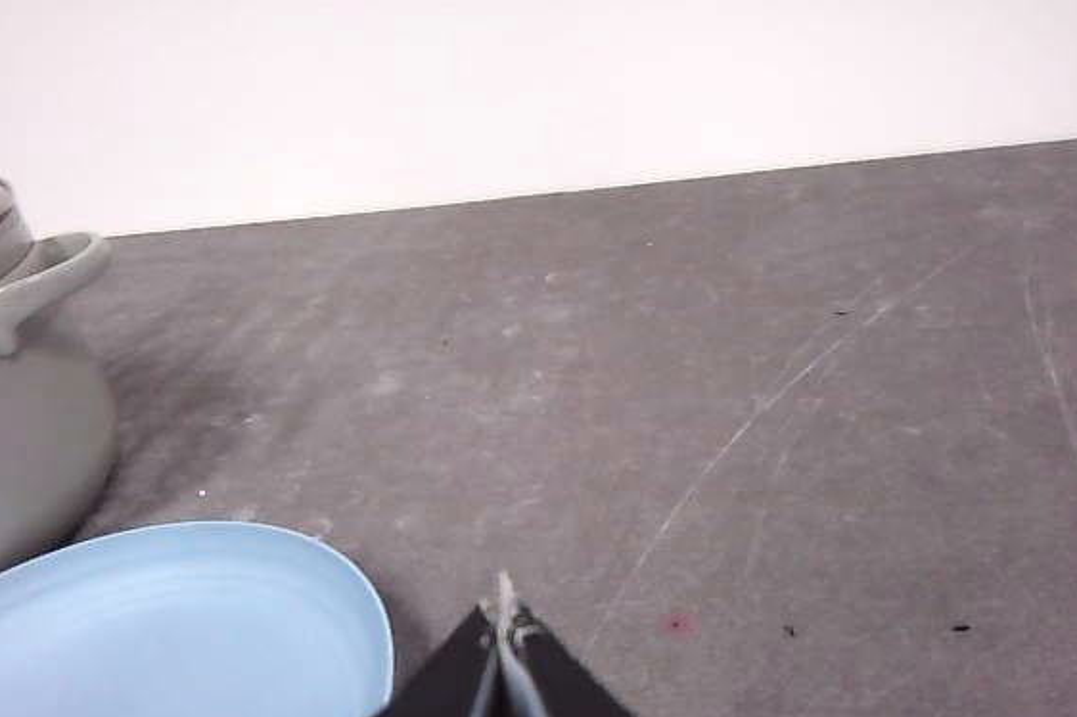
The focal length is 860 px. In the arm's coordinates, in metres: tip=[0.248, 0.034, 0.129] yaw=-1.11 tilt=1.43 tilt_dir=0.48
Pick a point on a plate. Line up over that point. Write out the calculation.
Plate: pixel (200, 652)
Going straight down, the gripper lands: below the picture
Gap right in the picture: about -0.120 m
Gap up in the picture: about 0.132 m
Picture right, in the arm's axes = (cos(yaw), sin(yaw)) = (cos(-1.11), sin(-1.11)) = (0.445, -0.896)
Picture up, in the arm's axes = (-sin(yaw), cos(yaw)) = (0.896, 0.445)
Move = gap right * picture right + gap up * picture up = -0.120 * (0.445, -0.896) + 0.132 * (0.896, 0.445) = (0.065, 0.166) m
Target = tip + move = (0.248, 0.034) + (0.065, 0.166) = (0.313, 0.200) m
Distance to move = sqrt(0.065^2 + 0.166^2) = 0.178 m
Lined up to begin with (within 0.02 m)? 0.178 >= 0.02, so no
